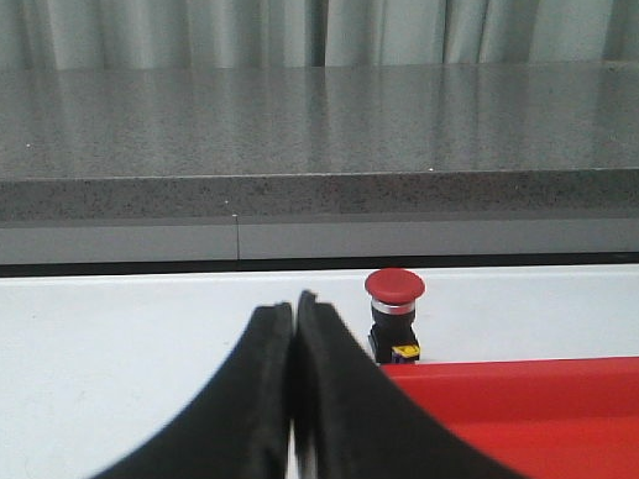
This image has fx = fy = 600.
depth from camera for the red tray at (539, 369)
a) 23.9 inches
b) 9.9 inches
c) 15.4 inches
c) 15.4 inches
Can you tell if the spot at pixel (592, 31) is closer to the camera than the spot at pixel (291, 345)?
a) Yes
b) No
b) No
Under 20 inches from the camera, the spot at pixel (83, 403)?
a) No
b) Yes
b) Yes
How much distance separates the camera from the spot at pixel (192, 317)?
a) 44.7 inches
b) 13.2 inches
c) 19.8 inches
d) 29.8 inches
c) 19.8 inches
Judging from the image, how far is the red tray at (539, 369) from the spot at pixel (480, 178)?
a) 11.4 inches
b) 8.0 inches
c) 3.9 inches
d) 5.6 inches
b) 8.0 inches
